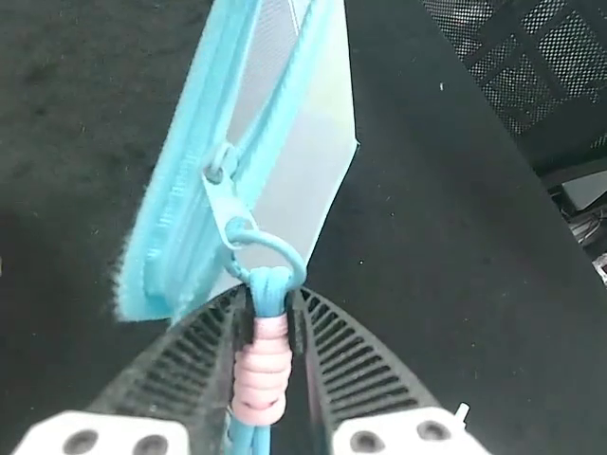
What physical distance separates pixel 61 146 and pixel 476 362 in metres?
0.345

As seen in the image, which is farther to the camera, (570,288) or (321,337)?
(570,288)

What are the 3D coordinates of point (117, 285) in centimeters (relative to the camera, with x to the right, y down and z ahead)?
(-11.0, 3.8, 26.3)

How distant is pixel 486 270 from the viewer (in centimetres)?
38.5

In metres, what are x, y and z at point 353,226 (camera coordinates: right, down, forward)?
(0.045, 0.003, 0.349)

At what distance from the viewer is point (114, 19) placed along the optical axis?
0.331 metres

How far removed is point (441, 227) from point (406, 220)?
37mm

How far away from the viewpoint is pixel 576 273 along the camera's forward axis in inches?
16.86

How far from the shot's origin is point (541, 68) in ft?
1.572

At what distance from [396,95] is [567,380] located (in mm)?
302

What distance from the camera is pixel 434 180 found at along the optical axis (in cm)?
40.2

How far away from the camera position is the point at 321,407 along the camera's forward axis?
0.085 meters

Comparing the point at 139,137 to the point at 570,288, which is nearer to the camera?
the point at 139,137

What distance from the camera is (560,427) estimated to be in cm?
35.4

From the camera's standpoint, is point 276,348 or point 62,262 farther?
point 62,262

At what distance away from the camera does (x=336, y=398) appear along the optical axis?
8.7cm

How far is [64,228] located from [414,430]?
0.823ft

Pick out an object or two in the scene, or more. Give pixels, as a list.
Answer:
- pink-and-blue cord (265, 365)
- zipper slider (224, 174)
